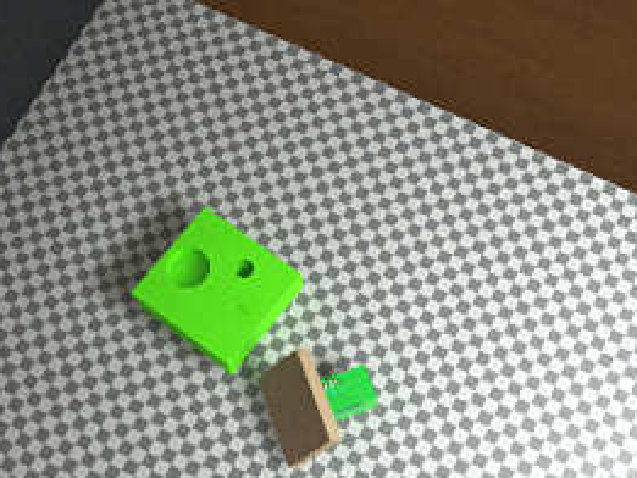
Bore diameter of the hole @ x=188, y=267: 2.1 in
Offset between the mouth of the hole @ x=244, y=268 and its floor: 1.0 in
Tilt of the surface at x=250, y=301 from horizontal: 2 degrees
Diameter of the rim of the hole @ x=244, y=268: 0.9 in
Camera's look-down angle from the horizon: 67 degrees
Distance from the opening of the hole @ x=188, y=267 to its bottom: 0.7 in
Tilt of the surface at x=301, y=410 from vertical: 38 degrees
